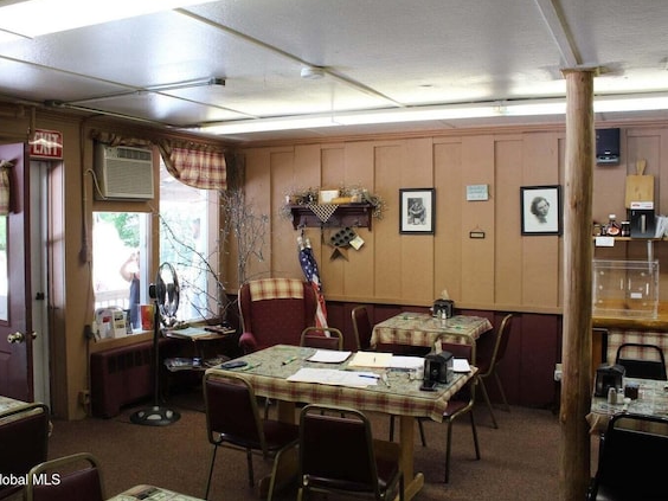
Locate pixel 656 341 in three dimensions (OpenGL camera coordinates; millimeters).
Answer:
(2437, -689, -4839)

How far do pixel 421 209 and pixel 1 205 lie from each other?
12.2 ft

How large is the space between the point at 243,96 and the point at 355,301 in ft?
8.83

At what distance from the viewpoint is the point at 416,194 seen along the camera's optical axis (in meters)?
6.26

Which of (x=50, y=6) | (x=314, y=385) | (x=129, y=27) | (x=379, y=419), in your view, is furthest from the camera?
(x=379, y=419)

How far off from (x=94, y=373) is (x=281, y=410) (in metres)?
1.98

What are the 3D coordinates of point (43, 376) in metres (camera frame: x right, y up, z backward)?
(-2.43, -1.05, -5.25)

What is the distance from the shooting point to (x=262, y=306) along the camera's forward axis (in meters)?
6.23

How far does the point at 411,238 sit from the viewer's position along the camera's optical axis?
6312 millimetres

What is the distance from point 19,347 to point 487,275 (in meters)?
4.01

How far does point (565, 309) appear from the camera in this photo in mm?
3676

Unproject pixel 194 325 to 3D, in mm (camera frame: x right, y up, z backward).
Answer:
(-1416, -759, -6413)

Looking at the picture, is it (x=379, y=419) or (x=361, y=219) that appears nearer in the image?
(x=379, y=419)

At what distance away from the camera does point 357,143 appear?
21.3ft

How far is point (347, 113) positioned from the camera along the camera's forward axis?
201 inches

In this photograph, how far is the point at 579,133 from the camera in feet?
11.8

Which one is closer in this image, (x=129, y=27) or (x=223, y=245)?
(x=129, y=27)

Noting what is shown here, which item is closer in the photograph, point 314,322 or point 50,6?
point 50,6

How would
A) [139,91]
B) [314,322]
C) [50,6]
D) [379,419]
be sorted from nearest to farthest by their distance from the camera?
1. [50,6]
2. [139,91]
3. [379,419]
4. [314,322]

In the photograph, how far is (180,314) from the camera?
6561mm

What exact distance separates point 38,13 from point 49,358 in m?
3.61

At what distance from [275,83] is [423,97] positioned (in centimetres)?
120

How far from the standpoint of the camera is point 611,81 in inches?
164
